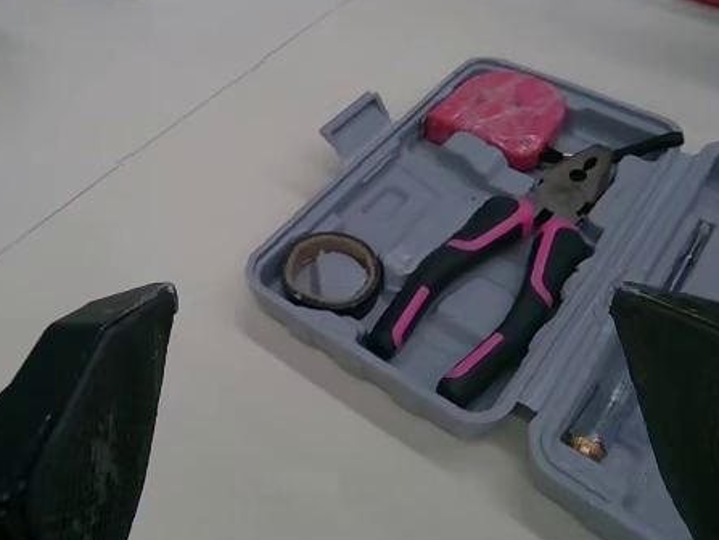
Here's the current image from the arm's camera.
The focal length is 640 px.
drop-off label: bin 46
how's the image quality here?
A bit soft and slightly blurry
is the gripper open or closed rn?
Open, jaws wide apart
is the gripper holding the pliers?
No, the pliers are lying in the case.
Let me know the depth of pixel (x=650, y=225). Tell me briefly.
Roughly 0.265 m.
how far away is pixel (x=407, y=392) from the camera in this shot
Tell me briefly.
0.224 m from the camera.
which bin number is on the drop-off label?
Bin 46
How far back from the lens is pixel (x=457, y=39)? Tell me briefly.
Roughly 0.398 m.
